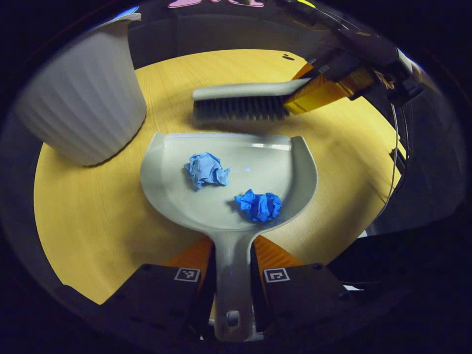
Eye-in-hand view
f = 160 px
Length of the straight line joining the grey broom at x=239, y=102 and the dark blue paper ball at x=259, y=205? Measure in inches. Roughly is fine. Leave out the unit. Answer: 5
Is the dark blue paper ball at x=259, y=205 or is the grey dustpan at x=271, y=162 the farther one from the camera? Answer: grey dustpan
